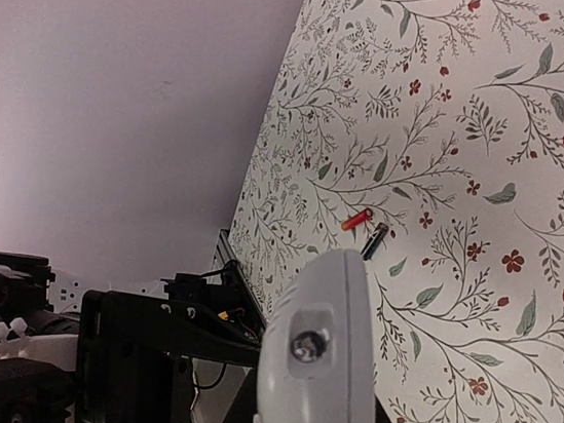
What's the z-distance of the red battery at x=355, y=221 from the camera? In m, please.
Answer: 0.368
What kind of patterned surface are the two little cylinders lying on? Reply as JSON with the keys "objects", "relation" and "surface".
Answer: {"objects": "two small cylinders", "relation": "on", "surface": "white floral-patterned surface"}
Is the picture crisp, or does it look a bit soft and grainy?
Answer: It looks a bit soft and grainy, with fine details not very crisp.
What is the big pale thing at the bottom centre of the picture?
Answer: It is a smooth white plastic-looking piece with rounded edges and a dark round spot on it.
